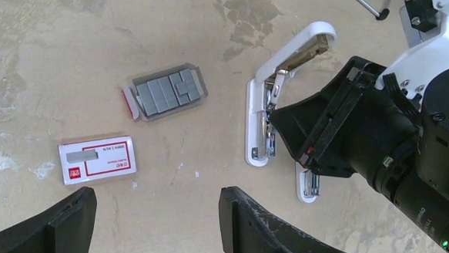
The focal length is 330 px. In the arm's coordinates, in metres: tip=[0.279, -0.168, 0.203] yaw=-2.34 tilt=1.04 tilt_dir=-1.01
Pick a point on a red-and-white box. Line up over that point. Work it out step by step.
Red-and-white box: pixel (97, 160)
Spot straight below the gripper: (94, 193)
Offset right in the image ~ -0.001 m
Offset up in the image ~ 0.030 m
Image right, in the arm's axes = (cos(yaw), sin(yaw)) = (cos(-2.34), sin(-2.34)) = (-0.696, -0.718)
Image up, in the arm's axes = (-sin(yaw), cos(yaw)) = (0.718, -0.696)
Move = offset right * image right + offset up * image up = -0.001 * (-0.696, -0.718) + 0.030 * (0.718, -0.696) = (0.022, -0.020) m
New position = tip + move = (0.279, -0.168) + (0.022, -0.020) = (0.301, -0.188) m
Length of the move = sqrt(0.022**2 + (-0.020)**2) = 0.030 m
Lined up to begin with (within 0.02 m)? 0.030 >= 0.02, so no
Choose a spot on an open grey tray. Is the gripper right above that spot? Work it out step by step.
Open grey tray: pixel (167, 92)
Spot straight below the gripper: (94, 193)
Offset right in the image ~ 0.070 m
Offset up in the image ~ 0.106 m
Image right, in the arm's axes = (cos(yaw), sin(yaw)) = (cos(-2.34), sin(-2.34)) = (-0.696, -0.718)
Image up, in the arm's axes = (-sin(yaw), cos(yaw)) = (0.718, -0.696)
Move = offset right * image right + offset up * image up = 0.070 * (-0.696, -0.718) + 0.106 * (0.718, -0.696) = (0.027, -0.124) m
New position = tip + move = (0.279, -0.168) + (0.027, -0.124) = (0.306, -0.292) m
Length of the move = sqrt(0.027**2 + (-0.124)**2) = 0.127 m
Lined up (within 0.02 m)? 0.127 >= 0.02, so no
